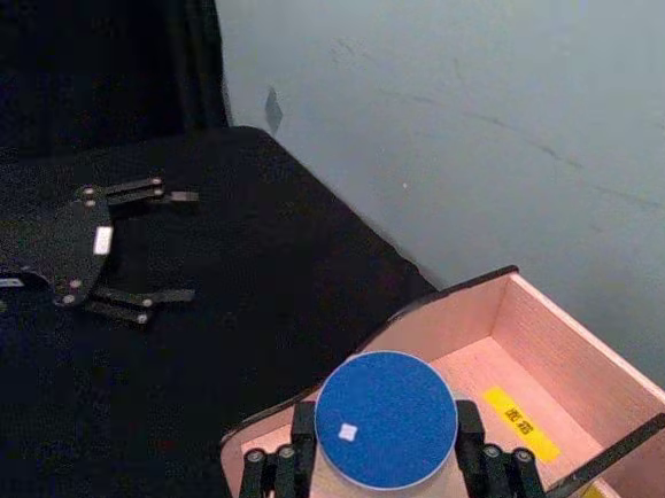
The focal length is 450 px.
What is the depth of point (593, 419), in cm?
24.4
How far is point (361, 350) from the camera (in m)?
0.241
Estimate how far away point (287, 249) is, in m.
0.509
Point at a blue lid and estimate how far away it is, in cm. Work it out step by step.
Pixel: (373, 450)
Edge pixels: (316, 420), (456, 420)
Size in the image = 456 - 316 = 140 px
True size ≈ 4.6 cm
Distance from the camera = focal length * true size / size in the image = 450 * 4.6 / 140 = 14.8 cm
